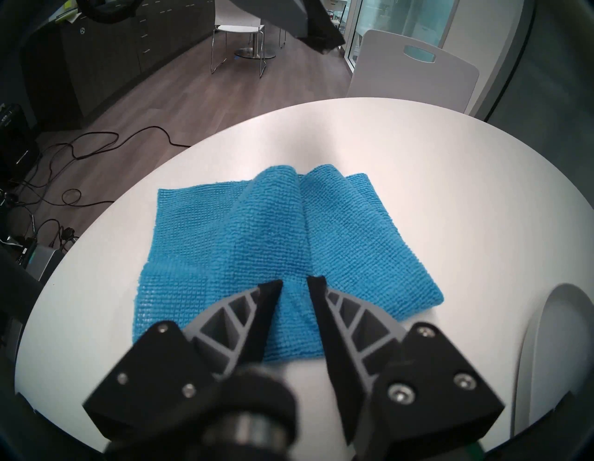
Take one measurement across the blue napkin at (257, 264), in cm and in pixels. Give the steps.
True size ≈ 15.4 cm
Edge pixels: (140, 275), (411, 251)
Apparent size = sqrt((411 - 140)^2 + (275 - 251)^2) = 272 px
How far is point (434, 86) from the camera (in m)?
0.705
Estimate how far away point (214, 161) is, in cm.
18.6
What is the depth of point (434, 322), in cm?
12.2
